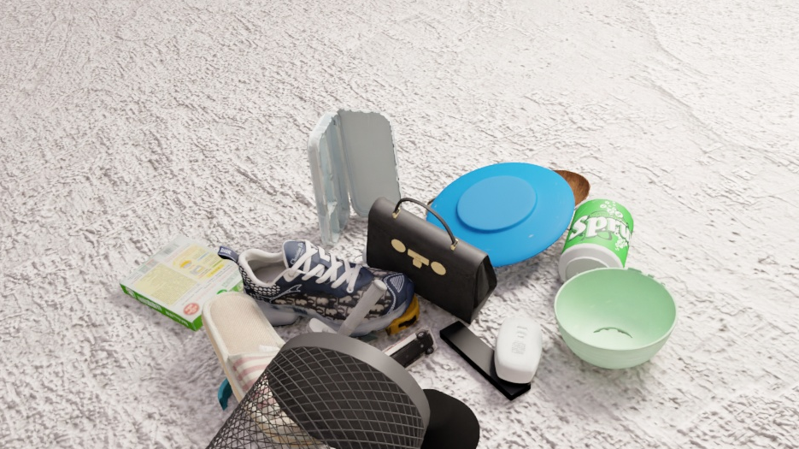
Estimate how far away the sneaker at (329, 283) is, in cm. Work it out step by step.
Edge pixels: (221, 258), (411, 281)
Actual span across the view: about 26.2 cm
Span in pixels = sqrt((411 - 221)^2 + (281 - 258)^2) = 191 px
Focal length: about 780 px
Distance from the camera = focal length * actual span / span in pixels = 780 * 26.2 / 191 = 107.0 cm
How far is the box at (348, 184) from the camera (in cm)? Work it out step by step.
Edge pixels: (319, 121), (336, 242)
Actual span across the view: about 18.5 cm
Span in pixels = sqrt((336 - 319)^2 + (242 - 121)^2) = 122 px
Distance from the camera = focal length * actual span / span in pixels = 780 * 18.5 / 122 = 118.3 cm
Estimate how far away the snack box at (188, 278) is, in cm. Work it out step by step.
Edge pixels: (151, 308), (216, 248)
Actual span across the view: about 13.6 cm
Span in pixels = sqrt((216 - 151)^2 + (308 - 248)^2) = 88 px
Distance from the camera = focal length * actual span / span in pixels = 780 * 13.6 / 88 = 120.5 cm
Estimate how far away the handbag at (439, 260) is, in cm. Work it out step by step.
Edge pixels: (368, 214), (494, 289)
Actual span across the view: about 19.4 cm
Span in pixels = sqrt((494 - 368)^2 + (289 - 214)^2) = 147 px
Distance from the camera = focal length * actual span / span in pixels = 780 * 19.4 / 147 = 102.9 cm
